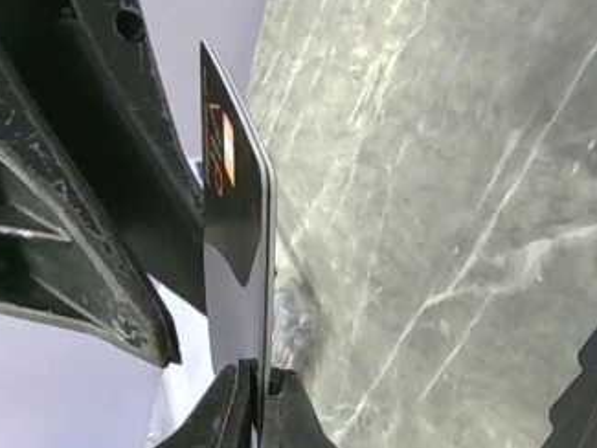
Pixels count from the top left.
Pixel (327, 272) has a depth from the camera of 41.5 cm.
The estimated distance from pixel (223, 184) to pixel (129, 72) is 6.7 cm.
Comparing how far pixel (223, 184) and pixel (445, 74) are from the camera, the farther is pixel (445, 74).
Pixel (129, 72) is at a depth of 19.7 cm.
The distance from the camera to pixel (281, 168) comes out to 51.2 cm.
In terms of distance to the camera, between pixel (39, 213) and pixel (546, 314) the larger belongs to pixel (546, 314).
As the crow flies, pixel (445, 74) to pixel (327, 272) is 13.2 cm.
